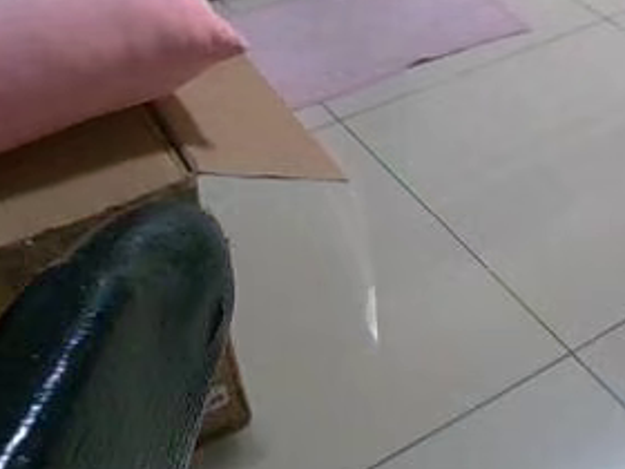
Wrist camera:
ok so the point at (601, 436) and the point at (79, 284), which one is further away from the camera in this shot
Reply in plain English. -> My answer is the point at (601, 436).
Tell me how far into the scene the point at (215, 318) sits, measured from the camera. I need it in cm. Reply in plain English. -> It's about 10.2 centimetres away.
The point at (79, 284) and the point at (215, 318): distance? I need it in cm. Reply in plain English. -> Somewhere around 2.6 centimetres.
